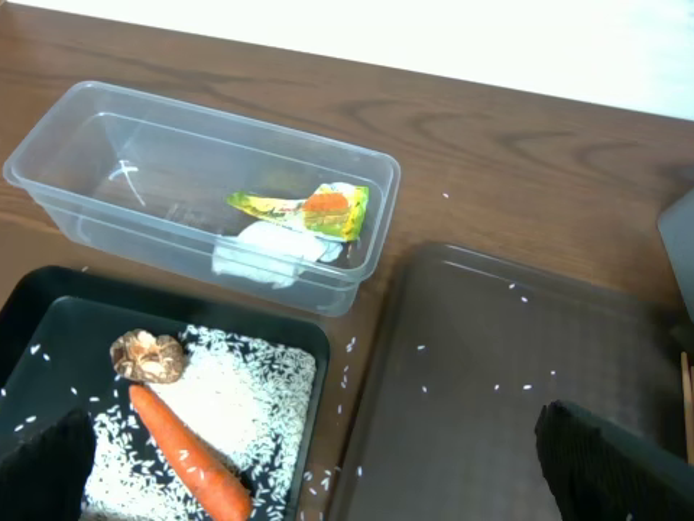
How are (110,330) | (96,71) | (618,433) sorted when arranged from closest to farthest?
1. (618,433)
2. (110,330)
3. (96,71)

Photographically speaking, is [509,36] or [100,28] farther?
[100,28]

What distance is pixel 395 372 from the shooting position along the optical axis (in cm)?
41.3

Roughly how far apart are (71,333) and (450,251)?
0.362 m

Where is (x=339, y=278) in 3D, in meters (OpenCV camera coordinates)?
(-0.007, 0.014, 0.359)

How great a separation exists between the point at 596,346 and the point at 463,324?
0.125 metres

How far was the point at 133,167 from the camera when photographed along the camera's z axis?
500mm

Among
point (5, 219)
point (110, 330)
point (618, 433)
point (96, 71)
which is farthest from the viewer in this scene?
point (96, 71)

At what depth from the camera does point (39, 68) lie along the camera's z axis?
0.575 meters

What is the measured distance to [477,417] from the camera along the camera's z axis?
1.316ft

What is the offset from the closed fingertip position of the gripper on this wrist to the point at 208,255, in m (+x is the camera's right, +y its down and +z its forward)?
(-0.108, -0.038, 0.288)

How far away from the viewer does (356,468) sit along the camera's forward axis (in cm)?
36.9

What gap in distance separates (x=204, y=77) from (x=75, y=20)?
0.737 feet

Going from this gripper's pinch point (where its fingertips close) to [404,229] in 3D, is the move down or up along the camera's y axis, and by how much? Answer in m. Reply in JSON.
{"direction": "up", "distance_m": 0.066}

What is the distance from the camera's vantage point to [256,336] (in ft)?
1.350

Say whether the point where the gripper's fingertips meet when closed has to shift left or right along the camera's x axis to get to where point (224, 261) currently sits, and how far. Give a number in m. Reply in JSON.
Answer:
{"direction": "left", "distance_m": 0.096}

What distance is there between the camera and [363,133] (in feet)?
1.861

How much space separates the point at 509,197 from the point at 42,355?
49.2 centimetres

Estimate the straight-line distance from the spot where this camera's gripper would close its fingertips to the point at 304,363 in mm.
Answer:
319

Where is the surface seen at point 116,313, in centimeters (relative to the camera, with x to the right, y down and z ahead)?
(-20.9, 4.8, 41.1)

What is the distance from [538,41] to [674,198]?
244mm

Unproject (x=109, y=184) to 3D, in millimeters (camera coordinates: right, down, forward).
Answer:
(-255, -81, 487)

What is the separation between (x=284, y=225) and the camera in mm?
447

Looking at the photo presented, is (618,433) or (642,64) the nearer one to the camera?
(618,433)

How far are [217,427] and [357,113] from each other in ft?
1.310

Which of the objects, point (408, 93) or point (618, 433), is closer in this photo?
point (618, 433)

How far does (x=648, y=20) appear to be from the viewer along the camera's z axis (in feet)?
1.789
